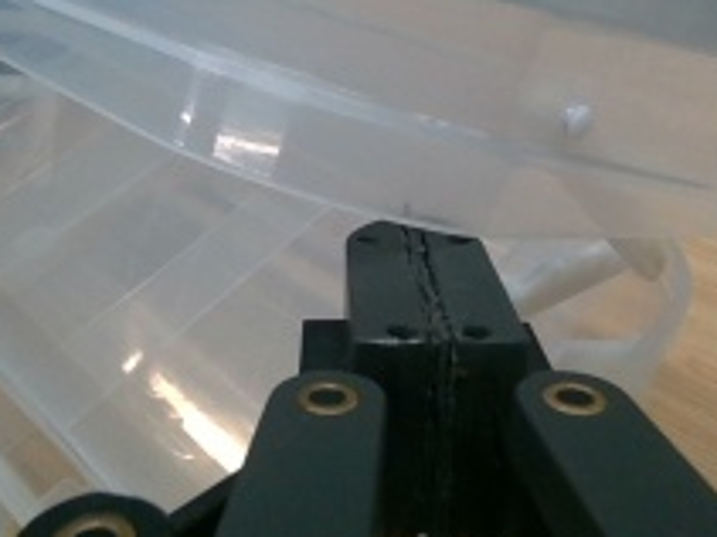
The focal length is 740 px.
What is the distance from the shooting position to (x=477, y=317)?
3.53 inches

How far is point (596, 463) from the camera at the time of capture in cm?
6.5

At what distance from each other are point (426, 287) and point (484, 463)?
0.082 feet

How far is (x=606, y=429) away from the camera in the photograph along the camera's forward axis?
7.0 centimetres

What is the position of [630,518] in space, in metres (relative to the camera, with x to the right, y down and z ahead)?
(0.021, 0.019, 0.059)

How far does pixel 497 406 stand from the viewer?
0.085m

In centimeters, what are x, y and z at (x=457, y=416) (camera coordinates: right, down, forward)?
(1.1, 1.7, 8.5)

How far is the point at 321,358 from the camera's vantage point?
0.093m

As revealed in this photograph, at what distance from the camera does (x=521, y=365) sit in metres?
0.085

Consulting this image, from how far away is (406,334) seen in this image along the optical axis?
0.087 meters

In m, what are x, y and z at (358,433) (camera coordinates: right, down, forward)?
(0.000, 0.015, 0.070)

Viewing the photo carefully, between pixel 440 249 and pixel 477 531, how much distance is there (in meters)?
0.048

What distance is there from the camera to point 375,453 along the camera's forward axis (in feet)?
0.220

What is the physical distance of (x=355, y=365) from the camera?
0.085 m

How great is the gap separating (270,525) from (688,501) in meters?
0.033
